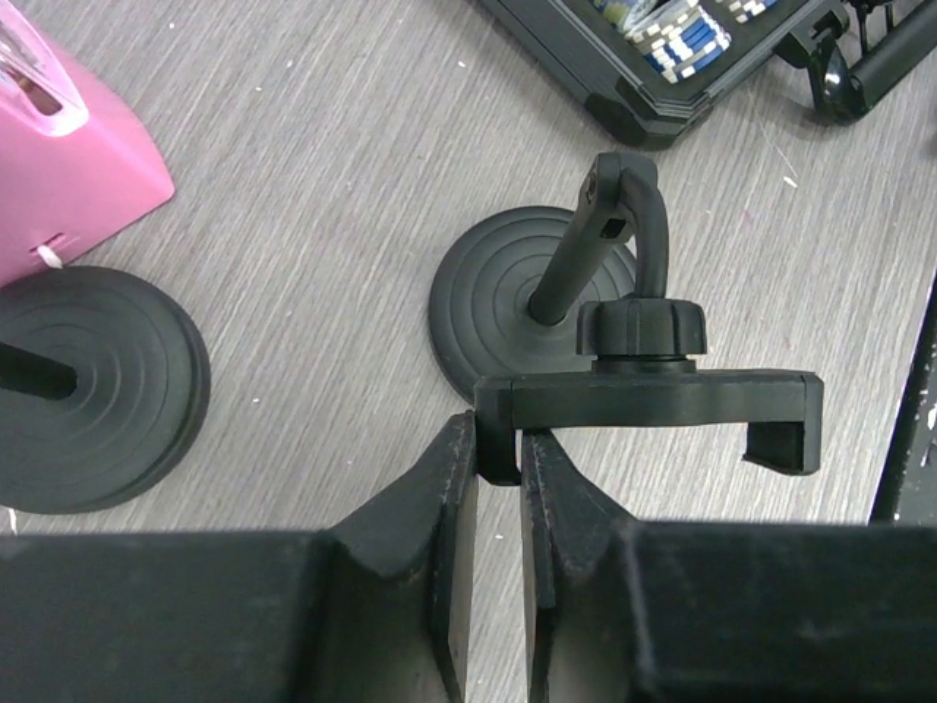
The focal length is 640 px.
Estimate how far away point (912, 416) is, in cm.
33.7
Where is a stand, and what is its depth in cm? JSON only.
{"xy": [69, 402], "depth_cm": 27.1}
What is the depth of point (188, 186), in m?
0.315
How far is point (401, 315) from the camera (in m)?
0.315
